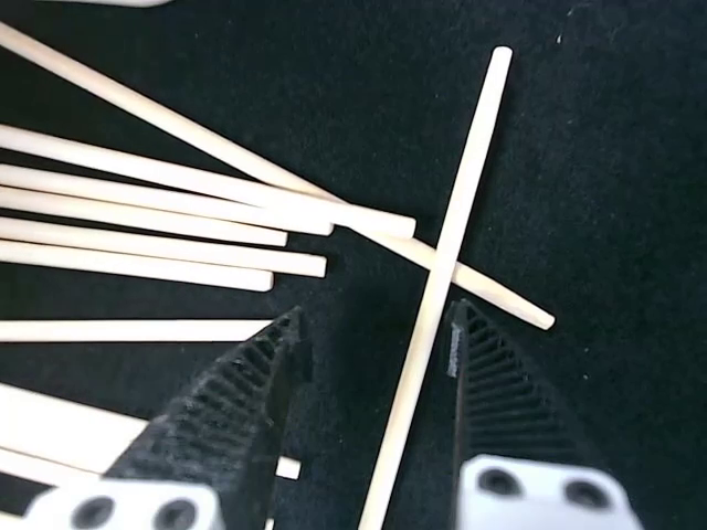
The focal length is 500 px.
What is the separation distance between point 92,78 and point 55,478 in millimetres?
110

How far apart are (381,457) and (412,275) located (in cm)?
5.0

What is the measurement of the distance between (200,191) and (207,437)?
0.069m

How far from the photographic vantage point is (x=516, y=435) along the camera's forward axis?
8.6 centimetres

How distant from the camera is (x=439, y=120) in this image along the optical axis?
13.8cm

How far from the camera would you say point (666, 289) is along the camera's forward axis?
5.44 inches

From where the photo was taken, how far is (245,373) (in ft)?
0.337

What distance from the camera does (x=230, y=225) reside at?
0.136 meters

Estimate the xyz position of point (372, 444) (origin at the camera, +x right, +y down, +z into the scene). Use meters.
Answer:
(0.007, 0.051, 0.138)

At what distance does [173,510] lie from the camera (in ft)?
0.243

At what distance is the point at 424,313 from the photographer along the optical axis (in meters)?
0.134

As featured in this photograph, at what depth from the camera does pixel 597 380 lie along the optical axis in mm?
139

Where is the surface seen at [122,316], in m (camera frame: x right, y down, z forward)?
(-0.062, 0.016, 0.139)

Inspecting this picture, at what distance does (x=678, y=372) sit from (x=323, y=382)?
9.8 centimetres

